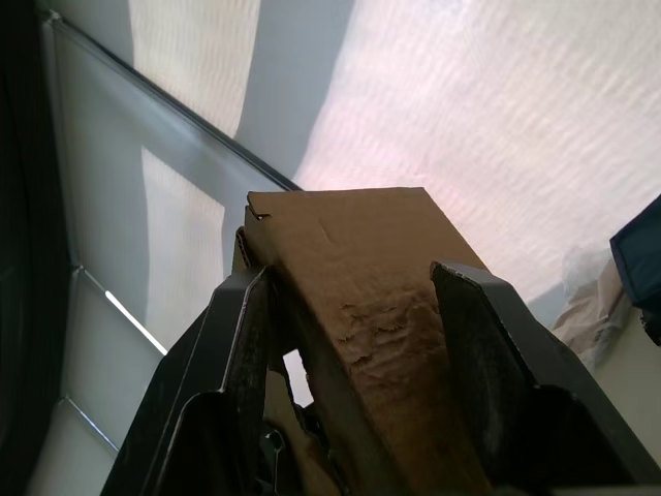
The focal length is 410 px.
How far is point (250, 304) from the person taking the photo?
0.079m

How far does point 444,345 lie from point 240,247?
0.205ft

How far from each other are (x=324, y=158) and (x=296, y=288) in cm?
81.8

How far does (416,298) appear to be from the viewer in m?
0.102

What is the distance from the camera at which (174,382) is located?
0.206 ft

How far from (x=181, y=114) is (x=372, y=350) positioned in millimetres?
1093

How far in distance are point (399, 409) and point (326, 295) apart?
0.029 metres

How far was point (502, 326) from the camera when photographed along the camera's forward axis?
68 millimetres

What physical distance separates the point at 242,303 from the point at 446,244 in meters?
0.071

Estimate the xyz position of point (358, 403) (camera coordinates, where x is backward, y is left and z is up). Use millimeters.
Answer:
(-81, -6, -32)

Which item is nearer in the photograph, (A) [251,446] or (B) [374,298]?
(A) [251,446]

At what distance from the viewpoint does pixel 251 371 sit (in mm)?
72

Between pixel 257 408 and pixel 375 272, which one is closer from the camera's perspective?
pixel 257 408

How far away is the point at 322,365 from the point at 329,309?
13mm

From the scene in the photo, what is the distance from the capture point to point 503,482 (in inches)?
2.61

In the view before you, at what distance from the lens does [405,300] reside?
0.101 meters

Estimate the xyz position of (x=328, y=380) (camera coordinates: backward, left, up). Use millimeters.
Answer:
(-90, 0, -30)

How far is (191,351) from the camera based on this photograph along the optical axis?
2.64 inches

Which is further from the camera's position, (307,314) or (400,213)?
(400,213)

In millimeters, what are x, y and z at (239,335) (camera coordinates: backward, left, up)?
(-69, 16, -15)

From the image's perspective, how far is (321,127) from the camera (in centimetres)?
85.7
